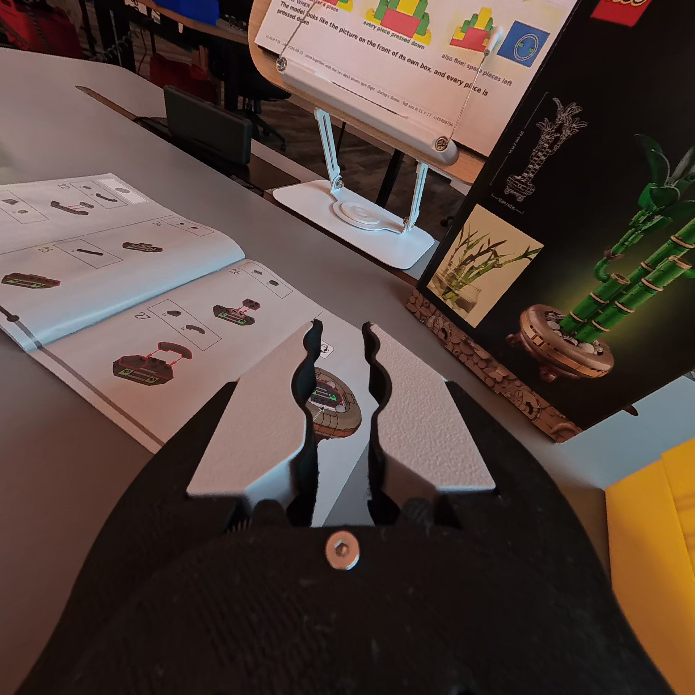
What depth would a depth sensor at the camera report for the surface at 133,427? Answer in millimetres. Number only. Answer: 161
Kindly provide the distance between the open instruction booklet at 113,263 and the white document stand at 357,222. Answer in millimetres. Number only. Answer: 299
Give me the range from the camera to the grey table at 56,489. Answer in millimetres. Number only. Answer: 134
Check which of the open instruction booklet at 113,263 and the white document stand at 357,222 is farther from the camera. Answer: white document stand
